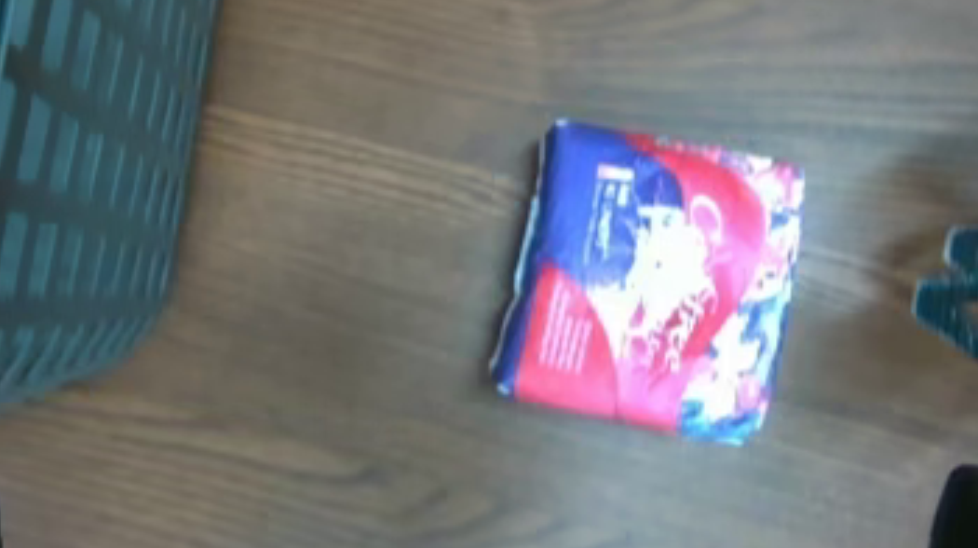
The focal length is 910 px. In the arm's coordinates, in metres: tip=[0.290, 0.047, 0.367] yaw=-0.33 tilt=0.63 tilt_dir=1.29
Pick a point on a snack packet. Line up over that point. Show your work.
Snack packet: pixel (655, 275)
Where the gripper would land: (473, 386)
Gap right in the image ≈ 0.082 m
Gap up in the image ≈ 0.053 m
Image right, in the arm's axes = (cos(yaw), sin(yaw)) = (cos(-0.33), sin(-0.33)) = (0.946, -0.324)
Image up, in the arm's axes = (-sin(yaw), cos(yaw)) = (0.324, 0.946)
Move = gap right × image right + gap up × image up = 0.082 × (0.946, -0.324) + 0.053 × (0.324, 0.946) = (0.095, 0.024) m
Target = tip + move = (0.290, 0.047) + (0.095, 0.024) = (0.385, 0.071) m
Length of the move = √(0.095² + 0.024²) = 0.098 m
Lined up to begin with (within 0.02 m)? 0.098 ≥ 0.02, so no
